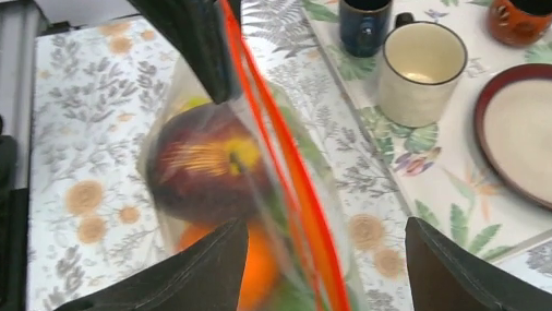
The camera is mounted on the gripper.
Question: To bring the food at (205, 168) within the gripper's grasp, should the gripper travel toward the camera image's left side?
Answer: yes

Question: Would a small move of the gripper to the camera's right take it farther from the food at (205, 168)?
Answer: yes

